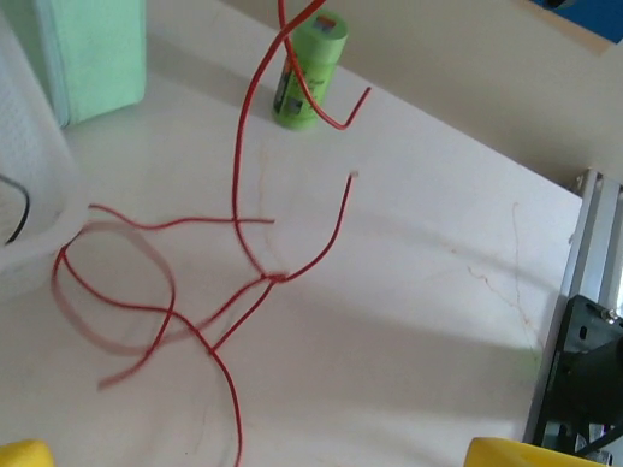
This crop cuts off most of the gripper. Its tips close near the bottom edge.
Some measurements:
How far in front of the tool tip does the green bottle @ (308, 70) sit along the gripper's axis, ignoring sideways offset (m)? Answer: 0.426 meters
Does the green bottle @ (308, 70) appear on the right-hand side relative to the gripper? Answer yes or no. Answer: Yes
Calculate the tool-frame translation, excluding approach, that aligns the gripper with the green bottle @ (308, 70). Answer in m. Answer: Right by 0.050 meters; up by 0.065 meters
